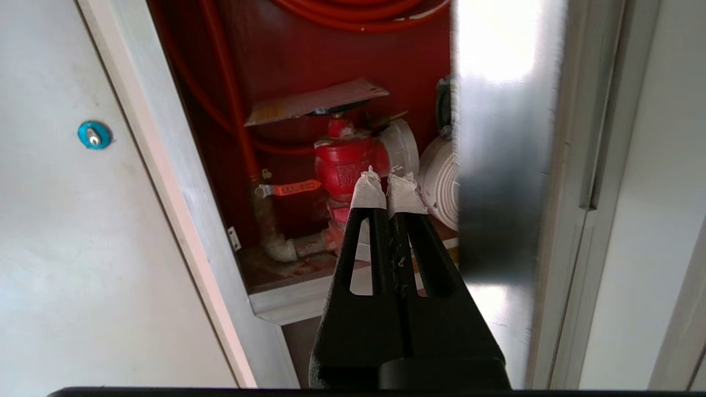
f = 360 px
**Now find how far the card at (x=315, y=101) is from point (x=244, y=59).**
approx. 145mm

**Depth to point (x=270, y=37), please.**
approx. 558mm

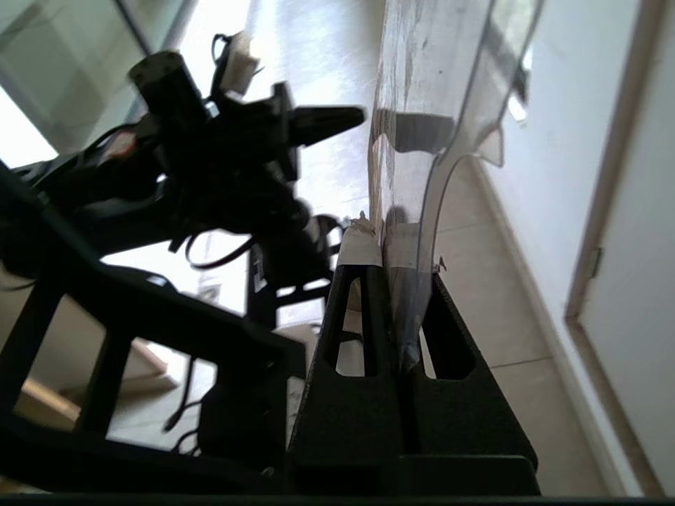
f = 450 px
**Now find how far point (x=579, y=200) is from point (x=622, y=65).**
approx. 319mm

**Depth to point (x=622, y=65), please.**
approx. 687mm

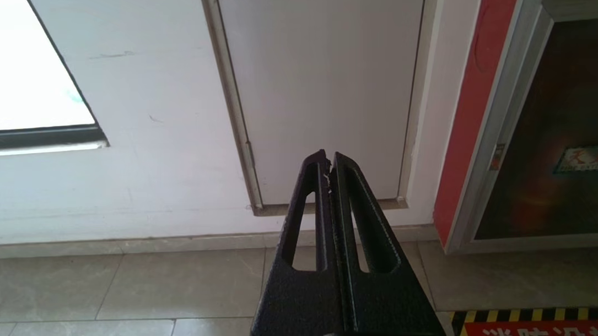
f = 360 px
**Now find how far the plain white panel at (x=324, y=76) is from point (x=198, y=296).**
approx. 903mm

**Depth to point (x=506, y=238), please.**
approx. 1108mm

